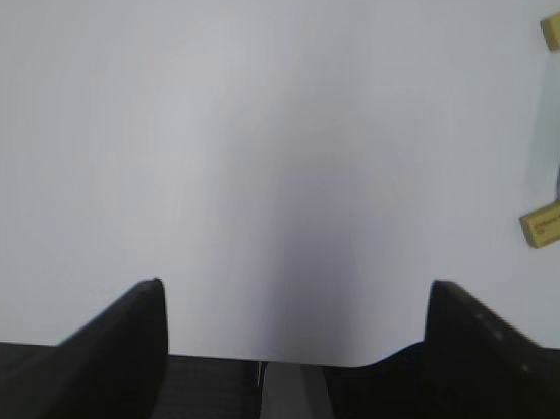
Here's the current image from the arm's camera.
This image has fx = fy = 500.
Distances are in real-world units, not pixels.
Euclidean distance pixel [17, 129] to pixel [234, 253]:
6.2 inches.
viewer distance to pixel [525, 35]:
12.6 inches.
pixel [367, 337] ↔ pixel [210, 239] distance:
4.9 inches.
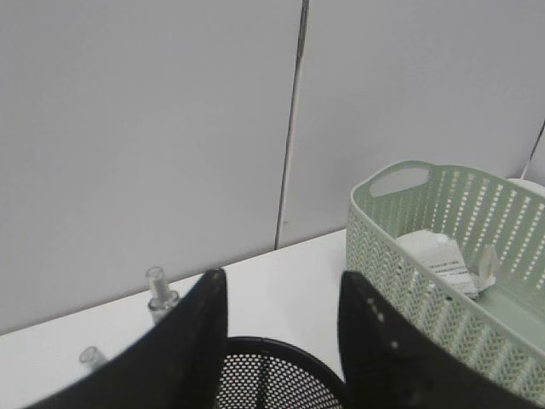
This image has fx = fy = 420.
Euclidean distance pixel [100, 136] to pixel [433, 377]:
9.0 inches.
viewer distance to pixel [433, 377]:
2.7 inches.
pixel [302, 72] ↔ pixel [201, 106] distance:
3.1 inches.
